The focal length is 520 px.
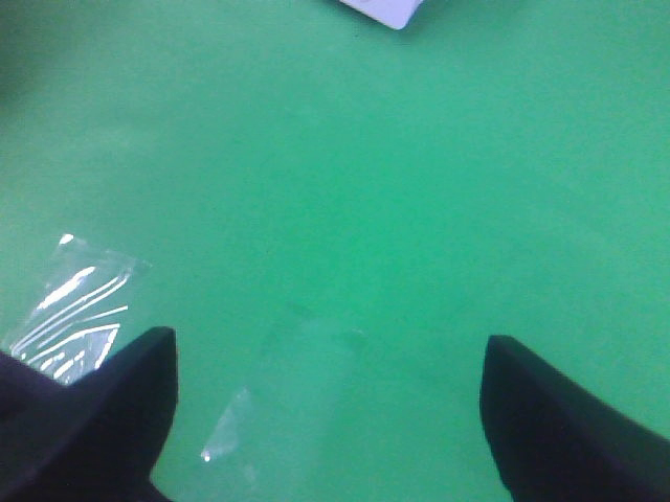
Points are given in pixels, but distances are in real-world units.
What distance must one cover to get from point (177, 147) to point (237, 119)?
0.146ft

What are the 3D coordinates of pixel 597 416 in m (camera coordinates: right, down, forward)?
(0.043, 0.030, 0.086)

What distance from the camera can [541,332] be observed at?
35.0 centimetres

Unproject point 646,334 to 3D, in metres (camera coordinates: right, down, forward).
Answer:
(0.211, 0.070, 0.359)

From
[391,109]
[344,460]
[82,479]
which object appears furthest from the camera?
[391,109]

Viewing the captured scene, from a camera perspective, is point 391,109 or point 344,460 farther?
point 391,109

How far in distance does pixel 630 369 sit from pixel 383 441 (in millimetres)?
173

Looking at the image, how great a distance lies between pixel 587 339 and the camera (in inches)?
13.88

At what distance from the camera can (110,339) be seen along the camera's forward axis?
0.319m

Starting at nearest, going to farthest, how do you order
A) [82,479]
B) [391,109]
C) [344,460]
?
[82,479], [344,460], [391,109]

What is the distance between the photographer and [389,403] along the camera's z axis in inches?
12.78

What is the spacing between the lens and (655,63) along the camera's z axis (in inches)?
16.48

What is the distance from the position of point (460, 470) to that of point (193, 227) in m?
0.224

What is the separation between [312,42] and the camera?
382 mm

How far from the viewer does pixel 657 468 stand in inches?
2.77

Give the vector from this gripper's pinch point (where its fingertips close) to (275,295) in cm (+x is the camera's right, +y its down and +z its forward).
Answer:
(-3.8, 1.0, 21.3)

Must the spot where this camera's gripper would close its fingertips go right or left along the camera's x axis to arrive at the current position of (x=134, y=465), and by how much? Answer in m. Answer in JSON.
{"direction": "left", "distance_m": 0.036}

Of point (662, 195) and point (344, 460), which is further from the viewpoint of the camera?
point (662, 195)

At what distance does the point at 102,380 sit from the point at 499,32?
39.9cm

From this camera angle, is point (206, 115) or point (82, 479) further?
point (206, 115)

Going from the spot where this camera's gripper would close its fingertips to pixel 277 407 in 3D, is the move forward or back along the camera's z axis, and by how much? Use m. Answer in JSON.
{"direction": "forward", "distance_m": 0.197}

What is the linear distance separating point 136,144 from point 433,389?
0.249m

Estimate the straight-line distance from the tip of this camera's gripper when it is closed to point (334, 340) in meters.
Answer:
0.214

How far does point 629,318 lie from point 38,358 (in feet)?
1.244

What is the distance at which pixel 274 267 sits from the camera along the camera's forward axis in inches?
13.29

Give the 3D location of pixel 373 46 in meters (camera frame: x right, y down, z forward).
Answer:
(0.028, -0.136, 0.387)

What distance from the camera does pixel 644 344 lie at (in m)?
0.357
